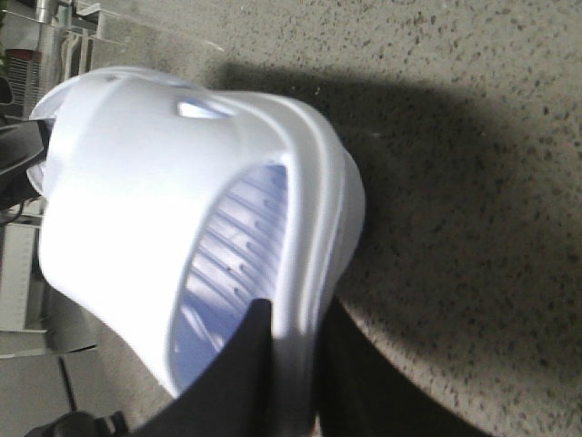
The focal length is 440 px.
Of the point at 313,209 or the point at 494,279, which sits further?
the point at 494,279

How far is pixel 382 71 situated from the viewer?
20.1 cm

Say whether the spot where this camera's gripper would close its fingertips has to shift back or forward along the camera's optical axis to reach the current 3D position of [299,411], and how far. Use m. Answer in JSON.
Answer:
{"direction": "back", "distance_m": 0.027}

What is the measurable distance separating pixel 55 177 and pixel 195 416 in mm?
184

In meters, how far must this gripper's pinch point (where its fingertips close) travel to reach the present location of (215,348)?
0.048

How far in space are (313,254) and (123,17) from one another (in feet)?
1.996

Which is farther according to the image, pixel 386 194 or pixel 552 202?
pixel 386 194

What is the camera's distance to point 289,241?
100 millimetres

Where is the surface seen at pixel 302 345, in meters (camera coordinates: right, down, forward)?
(0.002, 0.028, 0.091)

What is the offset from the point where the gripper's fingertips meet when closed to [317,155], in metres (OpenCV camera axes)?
(0.005, -0.046, 0.000)

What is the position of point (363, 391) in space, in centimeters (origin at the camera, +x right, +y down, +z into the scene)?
(1.1, 2.9, 7.1)

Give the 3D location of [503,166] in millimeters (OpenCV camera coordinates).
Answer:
(71, -15, 152)

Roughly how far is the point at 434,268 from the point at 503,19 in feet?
0.300

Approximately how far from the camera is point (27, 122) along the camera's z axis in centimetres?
29.0

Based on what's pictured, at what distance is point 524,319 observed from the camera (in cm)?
14.2

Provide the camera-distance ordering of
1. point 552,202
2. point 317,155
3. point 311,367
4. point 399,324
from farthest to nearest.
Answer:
point 399,324 → point 552,202 → point 317,155 → point 311,367

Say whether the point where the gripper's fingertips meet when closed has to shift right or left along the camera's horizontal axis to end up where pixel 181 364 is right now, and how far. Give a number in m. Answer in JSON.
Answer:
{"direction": "left", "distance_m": 0.038}

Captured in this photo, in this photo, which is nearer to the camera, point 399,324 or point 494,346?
point 494,346

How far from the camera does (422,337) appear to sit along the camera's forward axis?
0.171 metres

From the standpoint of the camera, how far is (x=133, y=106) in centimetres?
17.1

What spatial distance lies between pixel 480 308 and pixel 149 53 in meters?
0.451

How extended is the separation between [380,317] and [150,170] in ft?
0.361

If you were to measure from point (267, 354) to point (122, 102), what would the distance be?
0.126m

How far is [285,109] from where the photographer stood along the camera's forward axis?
0.140m

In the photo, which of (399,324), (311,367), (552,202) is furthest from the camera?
(399,324)

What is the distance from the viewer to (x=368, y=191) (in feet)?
0.658

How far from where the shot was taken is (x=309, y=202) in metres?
0.105
